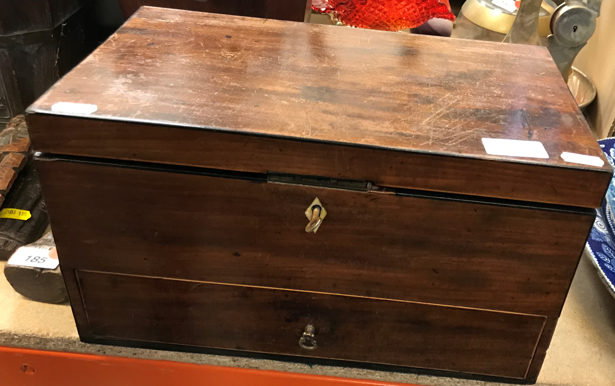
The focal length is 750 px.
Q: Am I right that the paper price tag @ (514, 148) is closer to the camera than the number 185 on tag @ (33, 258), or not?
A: yes
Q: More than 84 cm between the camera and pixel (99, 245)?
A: no
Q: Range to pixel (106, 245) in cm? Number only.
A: 46.9
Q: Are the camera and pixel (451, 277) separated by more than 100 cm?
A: no
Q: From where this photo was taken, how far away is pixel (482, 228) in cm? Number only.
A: 44.1
